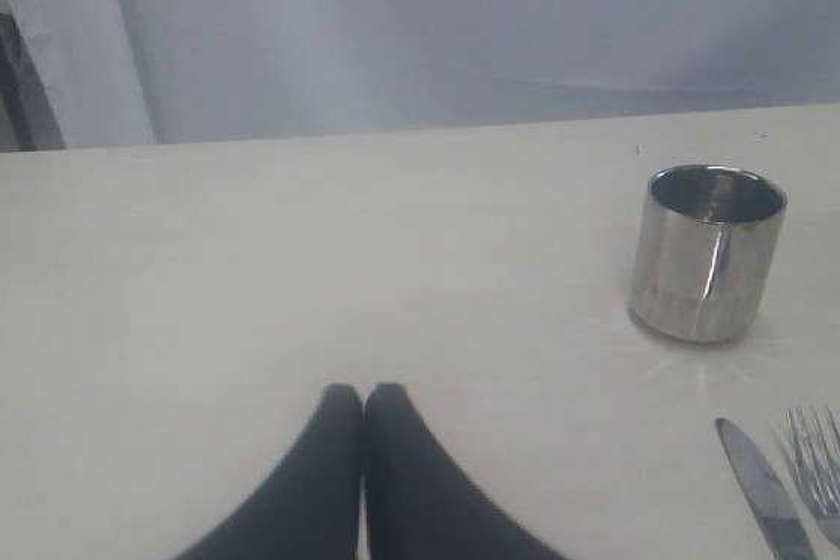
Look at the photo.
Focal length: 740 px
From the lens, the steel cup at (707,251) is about 37.6 centimeters away.
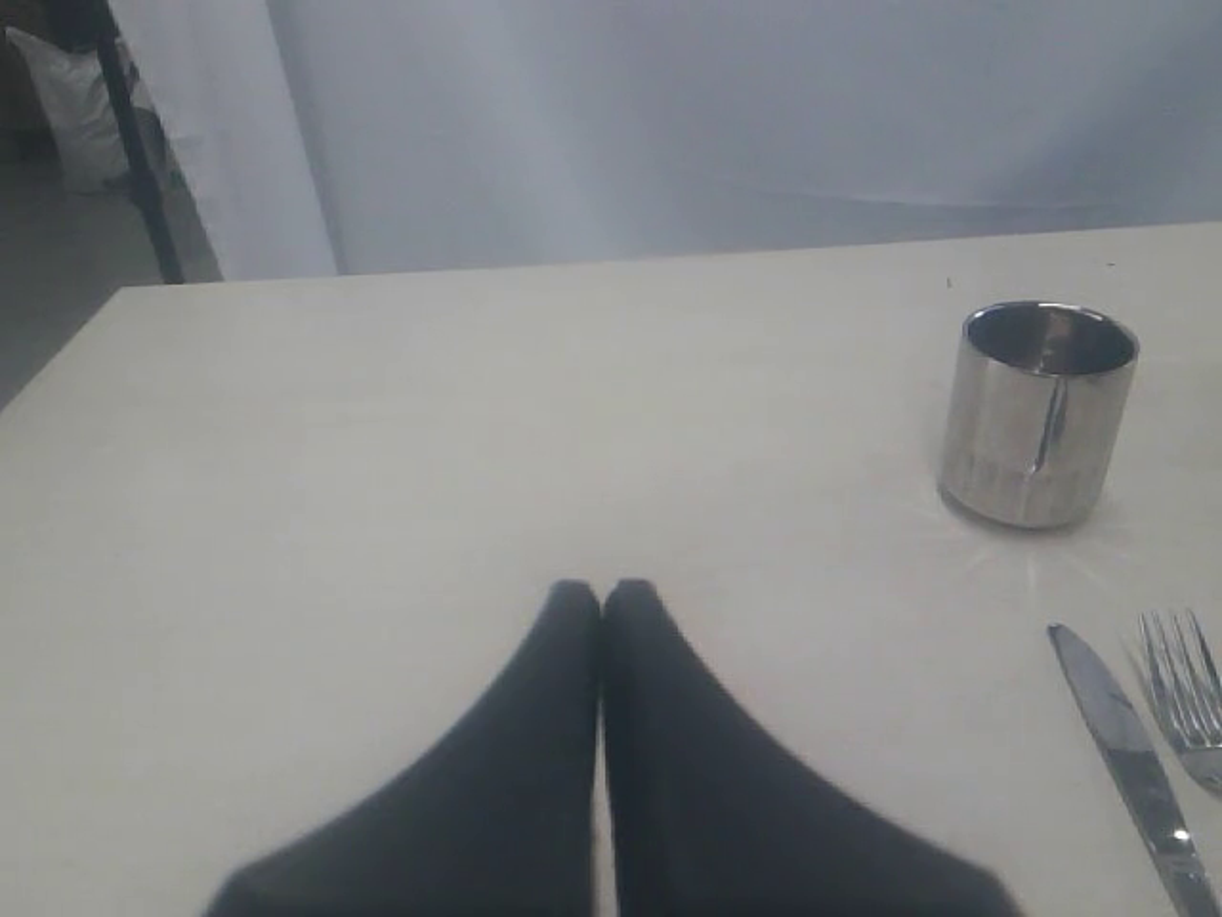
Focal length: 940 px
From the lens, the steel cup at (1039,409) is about 37.6 centimeters away.
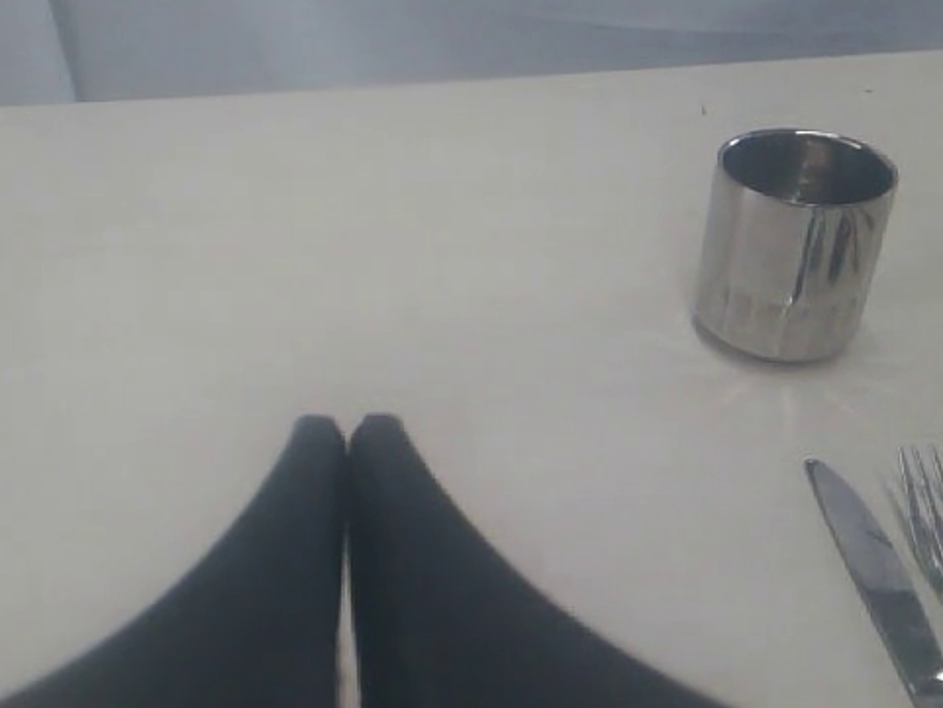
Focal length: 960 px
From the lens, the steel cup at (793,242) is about 37.5 centimeters away.
